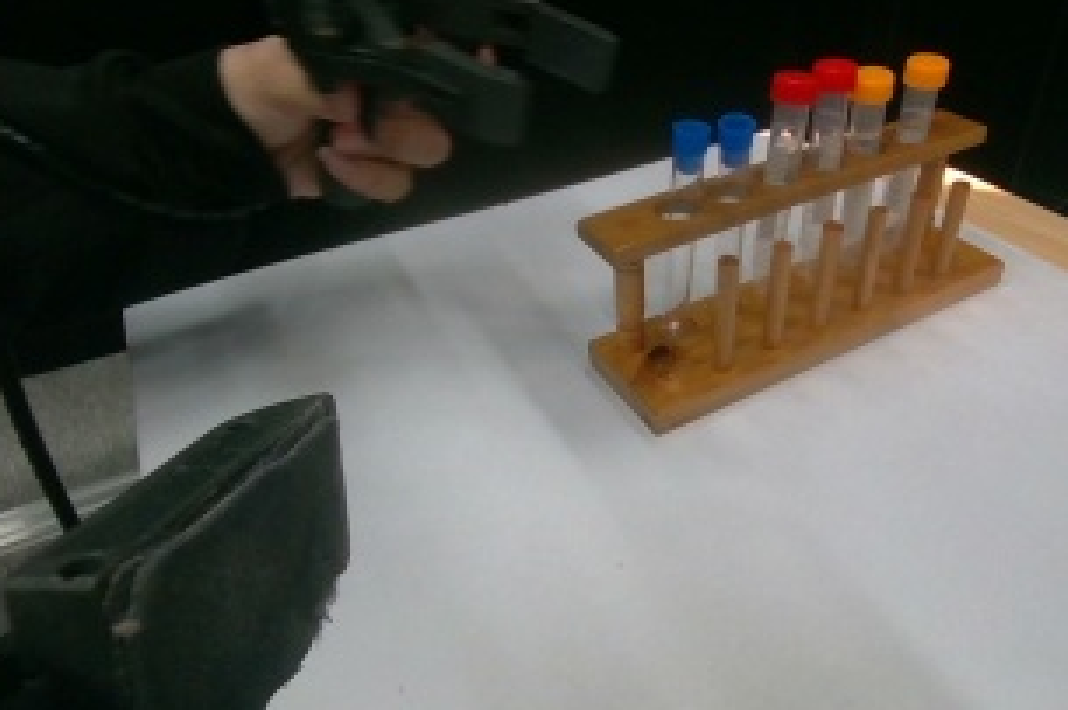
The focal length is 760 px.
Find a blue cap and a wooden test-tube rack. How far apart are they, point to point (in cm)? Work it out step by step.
Blue cap: pixel (684, 155), depth ~ 34.7 cm
Wooden test-tube rack: pixel (779, 320), depth ~ 37.0 cm
Gap across the image ~ 8.7 cm
Depth gap = 37.0 - 34.7 = 2.3 cm
Total distance = sqrt(gap across the image**2 + depth gap**2) = sqrt(8.7**2 + 2.3**2) = 9.0 cm
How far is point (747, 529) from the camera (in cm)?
31.2
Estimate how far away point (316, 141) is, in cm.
35.6
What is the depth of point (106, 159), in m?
0.330
